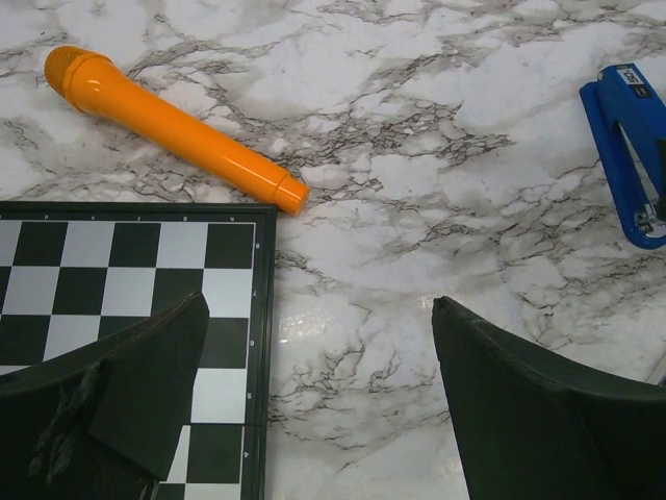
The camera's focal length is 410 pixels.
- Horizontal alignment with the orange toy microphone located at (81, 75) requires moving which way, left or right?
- Left.
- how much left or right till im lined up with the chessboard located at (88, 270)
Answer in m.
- Left 0.175 m.
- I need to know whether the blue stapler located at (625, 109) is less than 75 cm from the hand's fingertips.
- Yes.
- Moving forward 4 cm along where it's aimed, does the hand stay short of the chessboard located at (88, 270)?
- Yes.
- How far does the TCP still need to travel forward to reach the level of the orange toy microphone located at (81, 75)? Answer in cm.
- 22.6 cm.
